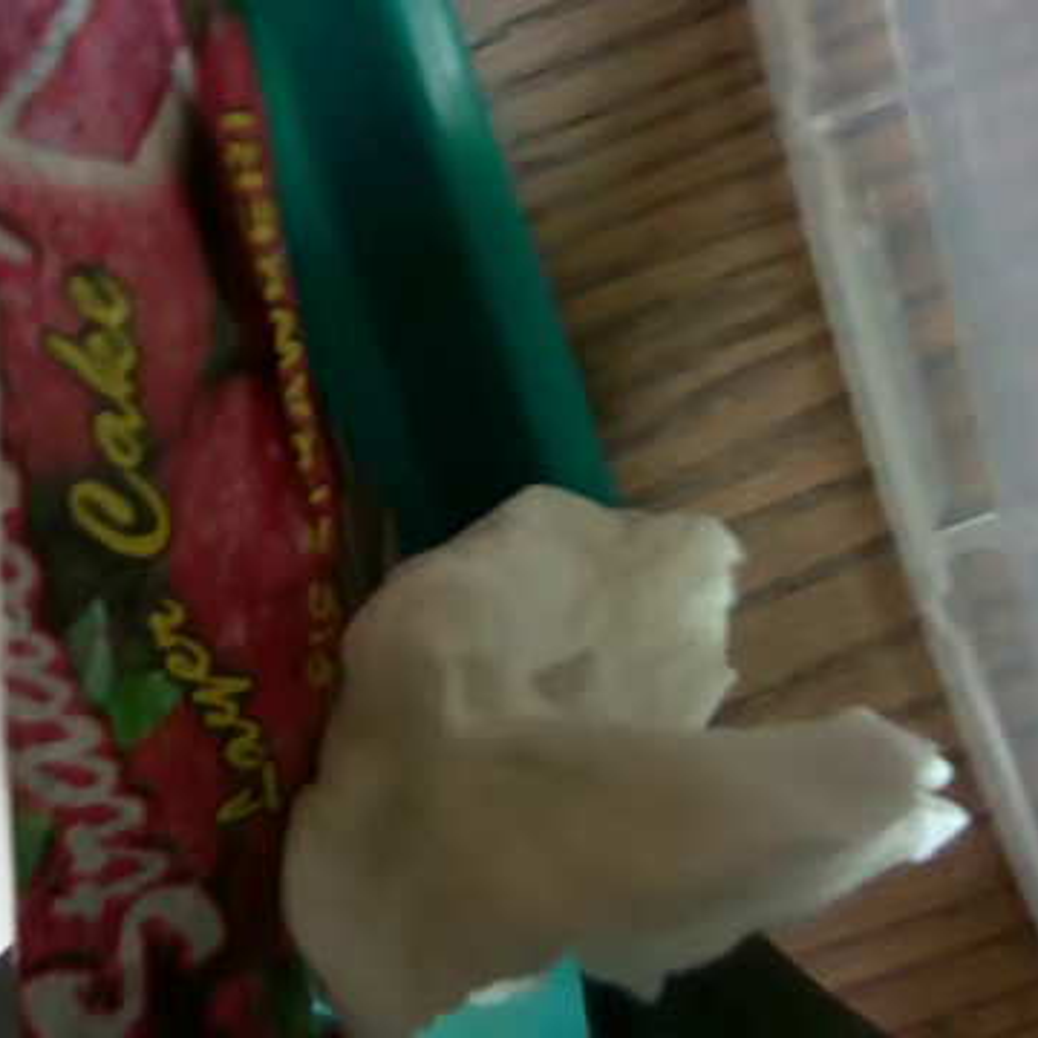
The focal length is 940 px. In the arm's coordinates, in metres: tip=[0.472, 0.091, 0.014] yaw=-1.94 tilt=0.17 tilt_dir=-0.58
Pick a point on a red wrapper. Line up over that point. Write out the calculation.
Red wrapper: at (174, 523)
Where the gripper would land: (387, 794)
Offset right in the image ≈ -0.016 m
Offset up in the image ≈ 0.041 m
Image right, in the arm's axes = (cos(yaw), sin(yaw)) = (cos(-1.94), sin(-1.94)) = (-0.361, -0.933)
Image up, in the arm's axes = (-sin(yaw), cos(yaw)) = (0.933, -0.361)
Move = offset right × image right + offset up × image up = -0.016 × (-0.361, -0.933) + 0.041 × (0.933, -0.361) = (0.044, 0.000) m
Goal = tip + move = (0.472, 0.091) + (0.044, 0.000) = (0.516, 0.091) m
Length of the move = √(0.044² + 0.000²) = 0.044 m
Lined up to begin with (within 0.02 m)? 0.044 ≥ 0.02, so no
